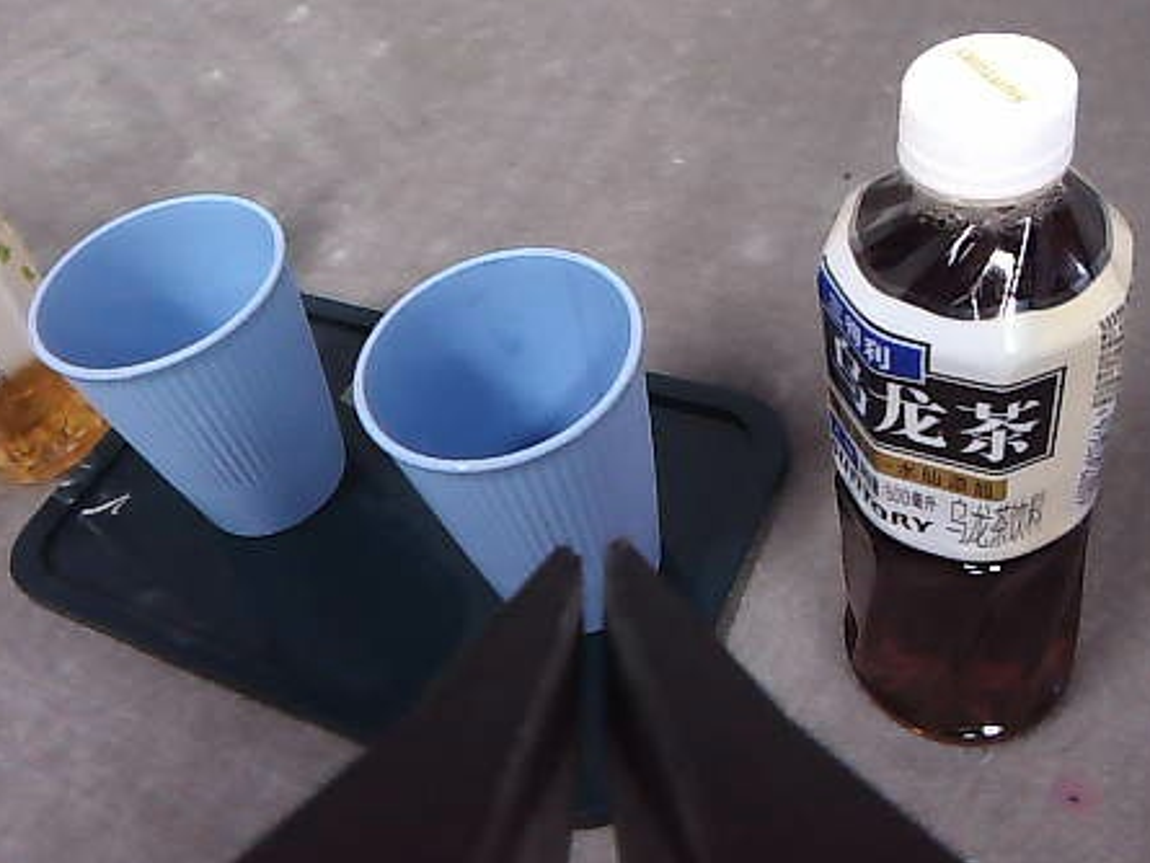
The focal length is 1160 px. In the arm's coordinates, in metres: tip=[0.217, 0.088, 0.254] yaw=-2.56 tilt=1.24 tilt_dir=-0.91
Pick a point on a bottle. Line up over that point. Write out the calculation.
Bottle: at (975, 267)
Where the gripper would land: below the image
Gap right in the image ≈ 0.060 m
Gap up in the image ≈ 0.088 m
Image right, in the arm's axes = (cos(yaw), sin(yaw)) = (cos(-2.56), sin(-2.56)) = (-0.836, -0.549)
Image up, in the arm's axes = (-sin(yaw), cos(yaw)) = (0.549, -0.836)
Move = gap right × image right + gap up × image up = 0.060 × (-0.836, -0.549) + 0.088 × (0.549, -0.836) = (-0.002, -0.107) m
Goal = tip + move = (0.217, 0.088) + (-0.002, -0.107) = (0.215, -0.019) m
Length of the move = √((-0.002)² + (-0.107)²) = 0.107 m
Already lined up (within 0.02 m)? 0.107 ≥ 0.02, so no
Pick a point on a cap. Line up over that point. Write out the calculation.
Cap: at (988, 99)
Where the gripper would land: below the image
Gap right in the image ≈ 0.066 m
Gap up in the image ≈ 0.102 m
Image right, in the arm's axes = (cos(yaw), sin(yaw)) = (cos(-2.56), sin(-2.56)) = (-0.836, -0.549)
Image up, in the arm's axes = (-sin(yaw), cos(yaw)) = (0.549, -0.836)
Move = gap right × image right + gap up × image up = 0.066 × (-0.836, -0.549) + 0.102 × (0.549, -0.836) = (0.001, -0.122) m
Goal = tip + move = (0.217, 0.088) + (0.001, -0.122) = (0.218, -0.034) m
Length of the move = √(0.001² + (-0.122)²) = 0.122 m
Already lined up (within 0.02 m)? 0.122 ≥ 0.02, so no
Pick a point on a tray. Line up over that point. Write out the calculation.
Tray: at (326, 618)
Where the gripper would land: below the image
Gap right in the image ≈ -0.141 m
Gap up in the image ≈ 0.157 m
Image right, in the arm's axes = (cos(yaw), sin(yaw)) = (cos(-2.56), sin(-2.56)) = (-0.836, -0.549)
Image up, in the arm's axes = (-sin(yaw), cos(yaw)) = (0.549, -0.836)
Move = gap right × image right + gap up × image up = -0.141 × (-0.836, -0.549) + 0.157 × (0.549, -0.836) = (0.204, -0.054) m
Goal = tip + move = (0.217, 0.088) + (0.204, -0.054) = (0.421, 0.034) m
Length of the move = √(0.204² + (-0.054)²) = 0.211 m
Already lined up (within 0.02 m)? 0.211 ≥ 0.02, so no
